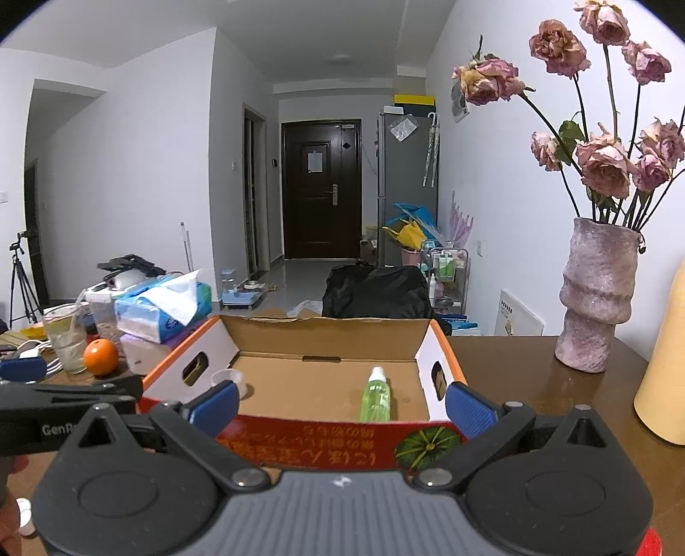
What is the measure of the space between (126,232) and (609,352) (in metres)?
3.45

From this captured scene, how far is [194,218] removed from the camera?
2.49 meters

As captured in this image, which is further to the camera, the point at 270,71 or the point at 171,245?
the point at 270,71

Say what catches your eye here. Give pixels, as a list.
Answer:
- tape [227, 379]

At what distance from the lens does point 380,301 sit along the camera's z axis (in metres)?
1.52

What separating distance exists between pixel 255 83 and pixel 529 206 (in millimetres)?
3609

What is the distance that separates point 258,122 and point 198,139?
62.18 inches

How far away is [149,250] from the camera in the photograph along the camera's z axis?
2.59 metres

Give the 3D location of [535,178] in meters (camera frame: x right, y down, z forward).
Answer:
(0.752, -0.514, 1.010)

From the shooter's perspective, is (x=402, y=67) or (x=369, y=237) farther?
(x=369, y=237)

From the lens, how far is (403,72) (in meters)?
2.85

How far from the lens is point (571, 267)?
411 millimetres

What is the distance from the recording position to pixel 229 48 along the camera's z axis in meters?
2.23

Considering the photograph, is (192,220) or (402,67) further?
(402,67)

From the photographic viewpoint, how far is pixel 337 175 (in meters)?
4.37

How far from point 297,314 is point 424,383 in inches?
66.49

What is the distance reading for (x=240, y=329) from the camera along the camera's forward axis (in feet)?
1.58

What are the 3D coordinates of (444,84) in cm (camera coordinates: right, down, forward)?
(86.8, -194.0, 214.9)
